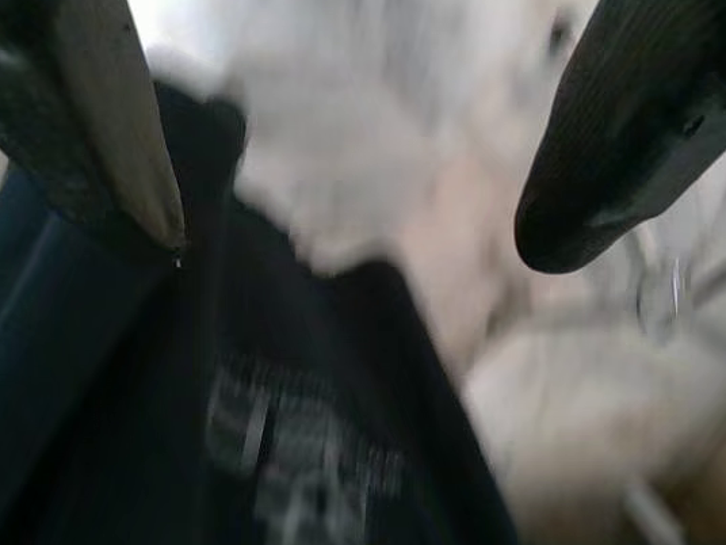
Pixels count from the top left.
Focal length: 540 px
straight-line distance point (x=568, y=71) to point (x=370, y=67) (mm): 648
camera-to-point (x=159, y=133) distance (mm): 87
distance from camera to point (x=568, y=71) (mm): 83
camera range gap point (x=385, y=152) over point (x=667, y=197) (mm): 678
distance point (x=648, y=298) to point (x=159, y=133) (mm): 593
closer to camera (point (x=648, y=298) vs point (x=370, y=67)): point (x=648, y=298)
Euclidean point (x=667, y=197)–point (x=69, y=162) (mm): 77
